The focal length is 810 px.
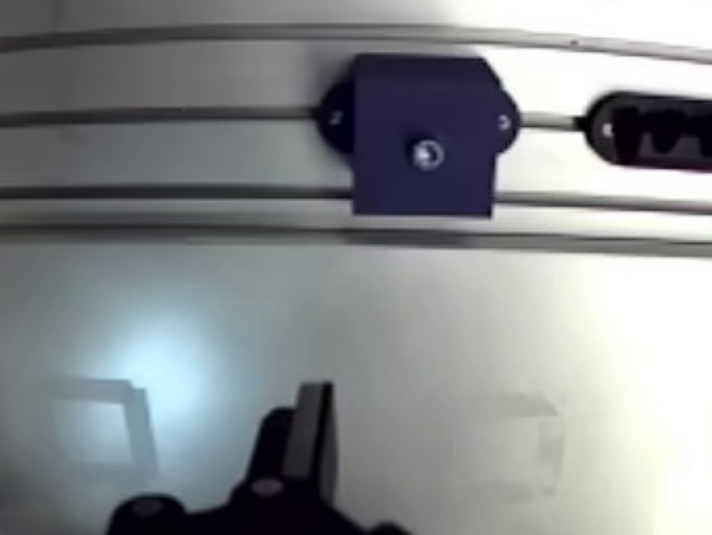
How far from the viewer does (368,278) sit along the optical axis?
1.655ft

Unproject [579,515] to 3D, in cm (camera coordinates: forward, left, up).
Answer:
(58.2, -17.2, -19.1)

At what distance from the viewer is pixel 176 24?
44.8 cm

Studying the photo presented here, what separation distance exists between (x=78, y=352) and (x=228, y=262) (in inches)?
5.20

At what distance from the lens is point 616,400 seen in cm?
53.6

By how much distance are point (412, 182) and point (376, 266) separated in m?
0.097

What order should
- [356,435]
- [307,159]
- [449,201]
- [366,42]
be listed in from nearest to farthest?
[449,201] < [366,42] < [307,159] < [356,435]

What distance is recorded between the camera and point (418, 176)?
0.414 m

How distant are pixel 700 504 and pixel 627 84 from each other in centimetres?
34.1

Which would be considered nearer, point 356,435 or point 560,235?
point 560,235

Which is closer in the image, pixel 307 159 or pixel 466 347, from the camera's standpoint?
pixel 307 159

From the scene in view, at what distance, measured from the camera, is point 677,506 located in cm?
57.7

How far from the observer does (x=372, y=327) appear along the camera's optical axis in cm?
51.9

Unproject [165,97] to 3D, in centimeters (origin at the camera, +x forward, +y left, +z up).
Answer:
(46.8, 11.5, 10.3)

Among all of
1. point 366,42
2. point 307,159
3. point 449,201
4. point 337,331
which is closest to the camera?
point 449,201

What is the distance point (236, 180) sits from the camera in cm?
48.9

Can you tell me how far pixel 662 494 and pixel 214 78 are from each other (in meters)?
0.444

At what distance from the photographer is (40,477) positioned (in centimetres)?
58.3

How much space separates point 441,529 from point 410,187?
12.23 inches

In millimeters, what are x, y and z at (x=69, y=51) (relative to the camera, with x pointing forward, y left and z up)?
(456, 175, 133)

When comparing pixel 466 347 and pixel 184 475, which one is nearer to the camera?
pixel 466 347

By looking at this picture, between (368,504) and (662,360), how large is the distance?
0.789 feet

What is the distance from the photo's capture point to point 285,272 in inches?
19.83
